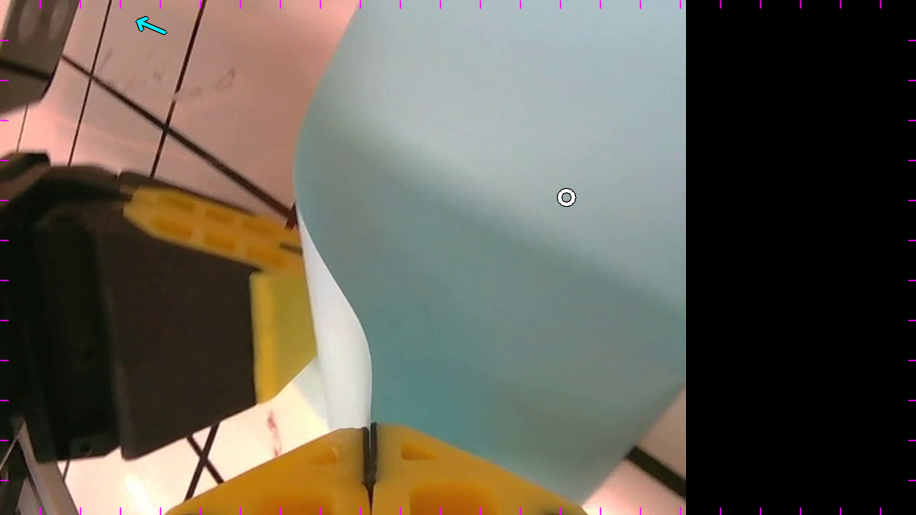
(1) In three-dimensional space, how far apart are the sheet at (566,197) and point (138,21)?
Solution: 240 mm
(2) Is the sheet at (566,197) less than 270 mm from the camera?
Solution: yes
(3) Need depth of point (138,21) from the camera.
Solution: 272 mm
